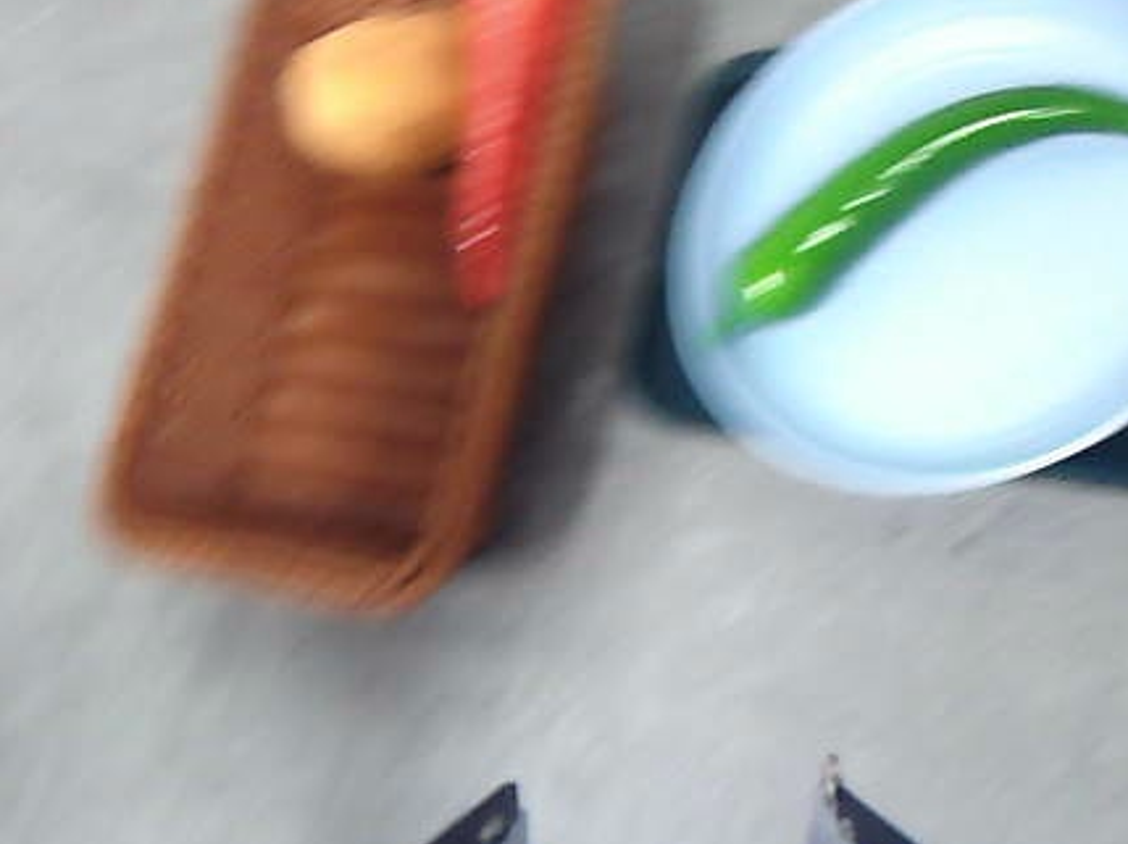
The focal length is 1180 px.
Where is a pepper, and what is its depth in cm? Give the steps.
Position in the image: (782, 274)
Endpoints: (730, 281), (1105, 92)
Apparent size = √((1105 - 730)² + (281 - 92)²) = 420 px
Physical size ≈ 14.1 cm
Depth = focal length × physical size / apparent size = 1180 × 14.1 / 420 = 39.6 cm
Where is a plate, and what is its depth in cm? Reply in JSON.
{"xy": [1066, 280], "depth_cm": 41.2}
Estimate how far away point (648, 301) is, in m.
0.487
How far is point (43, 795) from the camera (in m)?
0.579
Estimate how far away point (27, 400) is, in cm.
65.0
